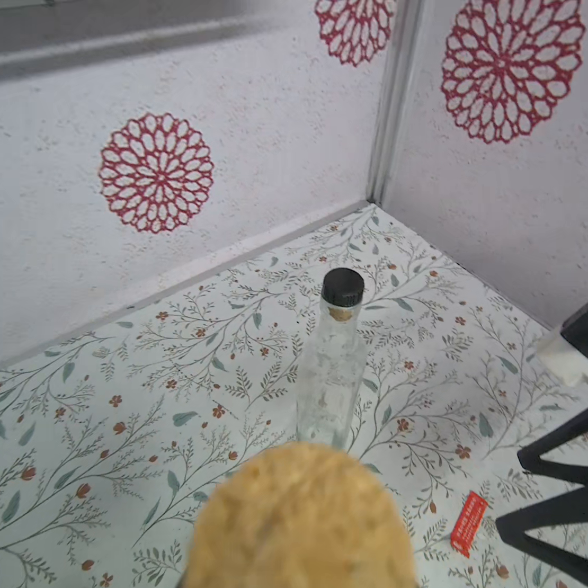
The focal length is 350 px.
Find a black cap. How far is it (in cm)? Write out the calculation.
Pixel: (344, 283)
Edges: (322, 283), (363, 291)
Size in pixels = √((363 − 322)² + (291 − 283)²) = 42 px
True size ≈ 2.8 cm
Distance from the camera = focal length × true size ÷ size in pixels = 350 × 2.8 ÷ 42 = 23.3 cm
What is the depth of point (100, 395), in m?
0.481
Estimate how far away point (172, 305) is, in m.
0.580
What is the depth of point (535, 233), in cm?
57.8
